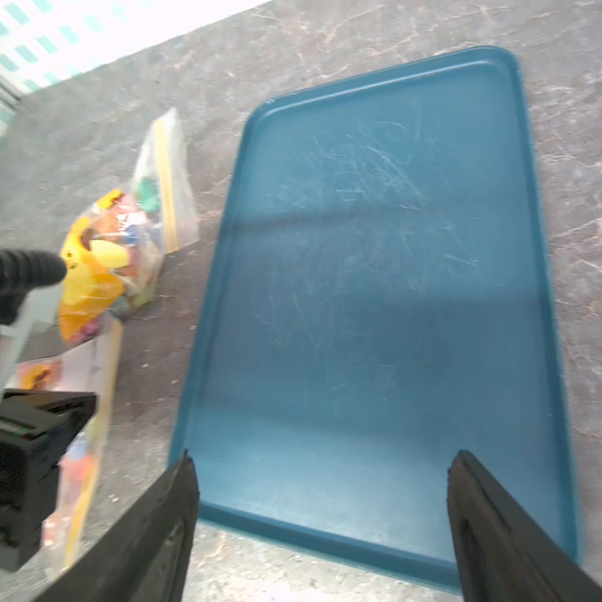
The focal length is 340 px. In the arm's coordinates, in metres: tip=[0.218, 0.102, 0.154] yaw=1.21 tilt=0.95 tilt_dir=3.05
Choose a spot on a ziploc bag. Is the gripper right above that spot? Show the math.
Ziploc bag: pixel (137, 227)
Where the gripper would land: (395, 472)
Gap right in the picture ~ -0.221 m
Gap up in the picture ~ 0.192 m
Picture right, in the arm's axes = (cos(yaw), sin(yaw)) = (cos(1.21), sin(1.21)) = (0.353, 0.936)
Picture up, in the arm's axes = (-sin(yaw), cos(yaw)) = (-0.936, 0.353)
Move = gap right * picture right + gap up * picture up = -0.221 * (0.353, 0.936) + 0.192 * (-0.936, 0.353) = (-0.258, -0.139) m
Goal = tip + move = (0.218, 0.102) + (-0.258, -0.139) = (-0.040, -0.037) m
Distance to move = sqrt((-0.258)**2 + (-0.139)**2) = 0.293 m
Lined up (within 0.02 m)? 0.293 >= 0.02, so no
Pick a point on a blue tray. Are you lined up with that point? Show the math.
Blue tray: pixel (378, 356)
Where the gripper would land: (395, 472)
Gap right in the picture ~ -0.007 m
Gap up in the picture ~ 0.071 m
Picture right, in the arm's axes = (cos(yaw), sin(yaw)) = (cos(1.21), sin(1.21)) = (0.353, 0.936)
Picture up, in the arm's axes = (-sin(yaw), cos(yaw)) = (-0.936, 0.353)
Move = gap right * picture right + gap up * picture up = -0.007 * (0.353, 0.936) + 0.071 * (-0.936, 0.353) = (-0.069, 0.019) m
Goal = tip + move = (0.218, 0.102) + (-0.069, 0.019) = (0.149, 0.121) m
Distance to move = sqrt((-0.069)**2 + 0.019**2) = 0.072 m
Lined up (within 0.02 m)? 0.072 >= 0.02, so no
